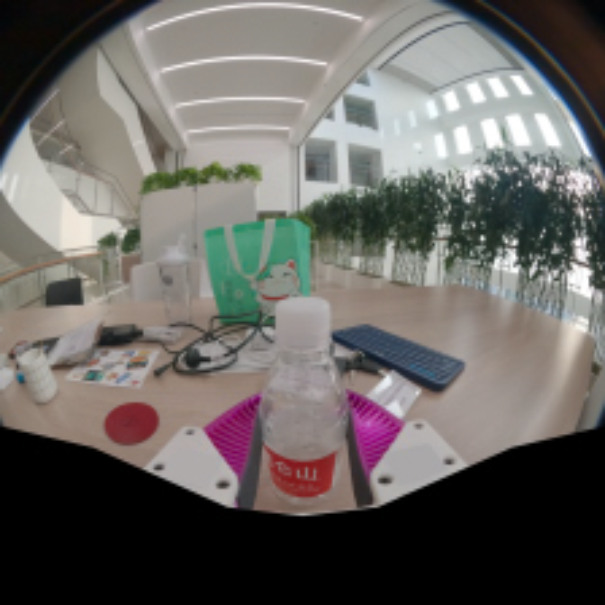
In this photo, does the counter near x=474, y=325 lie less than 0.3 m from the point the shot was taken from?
nope

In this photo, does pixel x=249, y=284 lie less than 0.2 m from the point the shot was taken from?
nope

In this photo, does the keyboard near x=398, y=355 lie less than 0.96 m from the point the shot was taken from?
yep

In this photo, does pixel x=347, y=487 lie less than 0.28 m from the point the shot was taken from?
yep

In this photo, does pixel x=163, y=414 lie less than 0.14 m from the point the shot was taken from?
nope

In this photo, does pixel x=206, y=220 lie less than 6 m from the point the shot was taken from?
yep

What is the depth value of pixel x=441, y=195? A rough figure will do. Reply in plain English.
Roughly 2.09 m.

